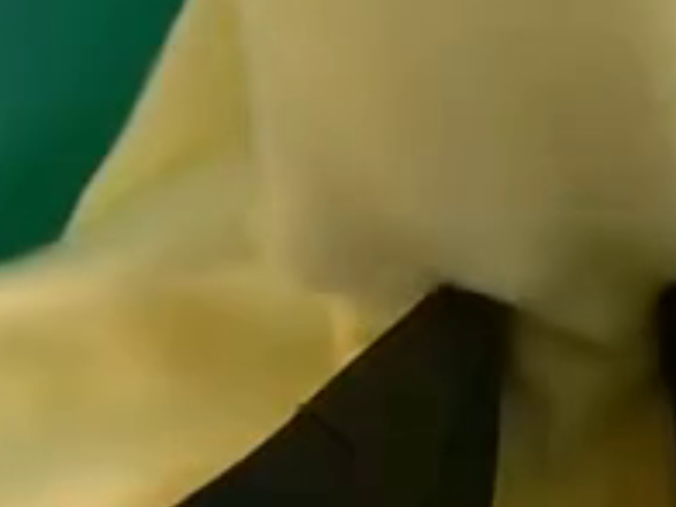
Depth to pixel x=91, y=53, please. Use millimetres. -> Approximately 102 mm.
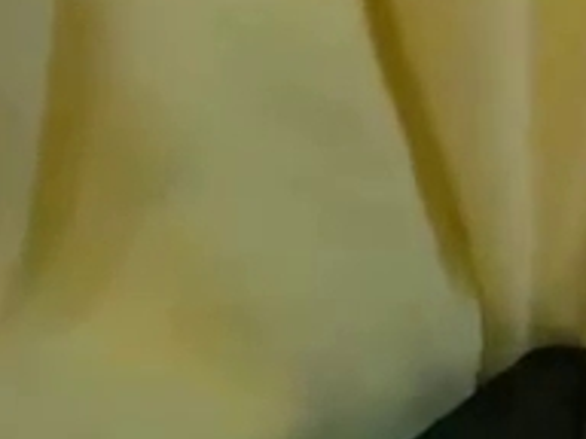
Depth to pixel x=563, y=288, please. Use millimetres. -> Approximately 98 mm.
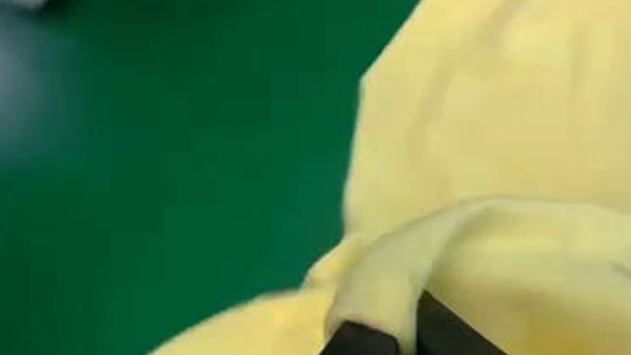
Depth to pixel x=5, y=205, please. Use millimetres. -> Approximately 294 mm.
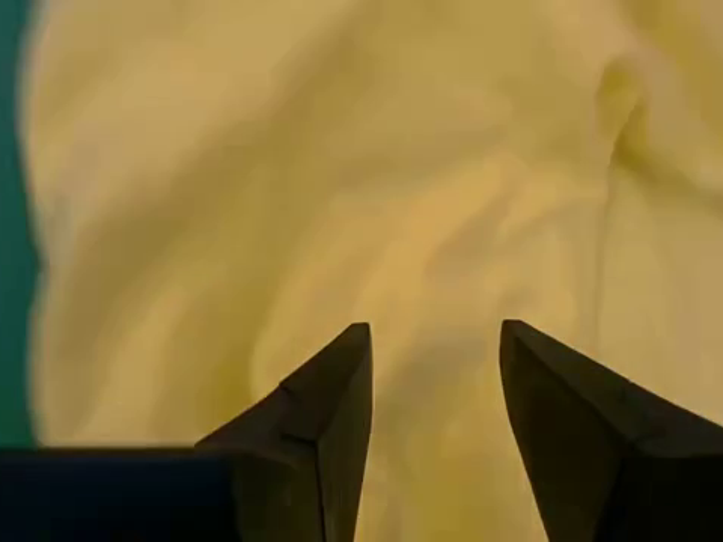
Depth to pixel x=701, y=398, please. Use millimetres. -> Approximately 174 mm.
